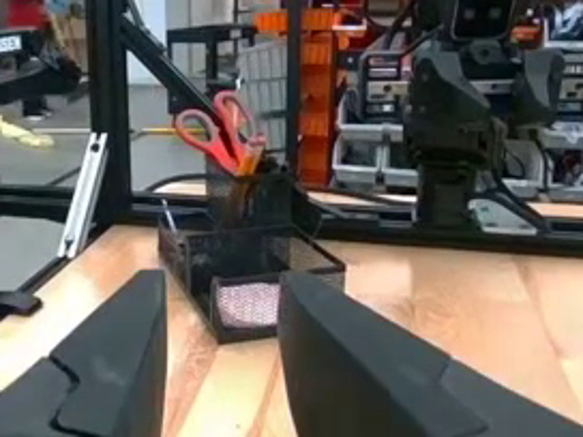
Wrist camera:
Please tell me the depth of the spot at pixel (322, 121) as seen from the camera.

Approx. 2.533 m

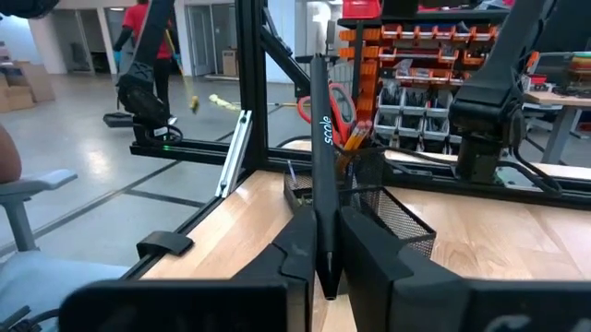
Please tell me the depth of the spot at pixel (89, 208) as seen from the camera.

Approx. 1.951 m

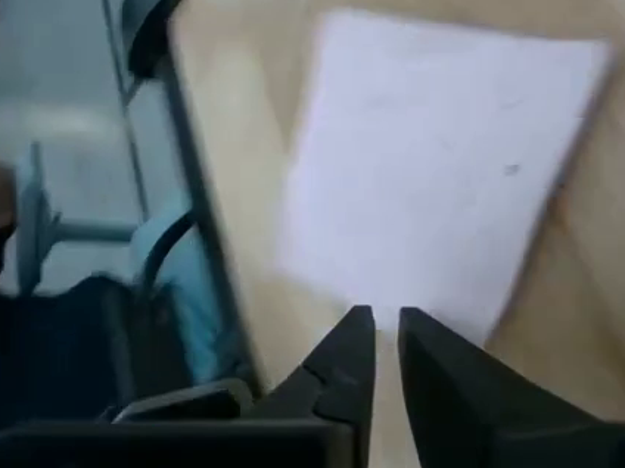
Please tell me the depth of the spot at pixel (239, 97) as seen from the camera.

Approx. 0.182 m

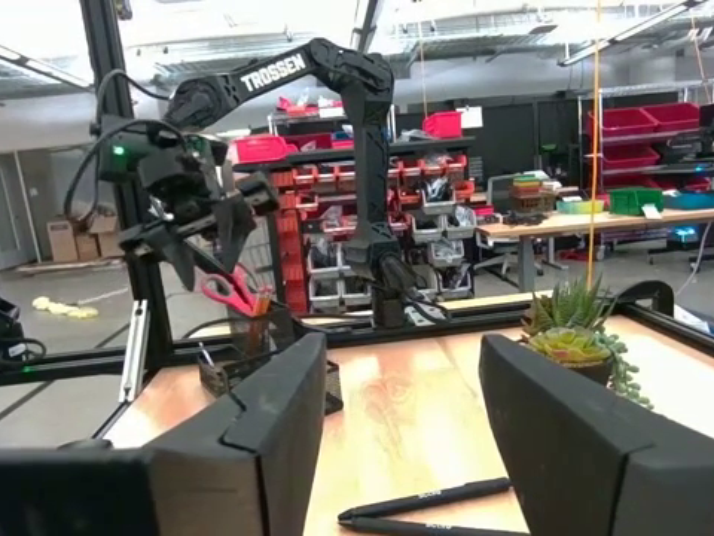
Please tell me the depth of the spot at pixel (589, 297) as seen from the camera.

Approx. 0.518 m

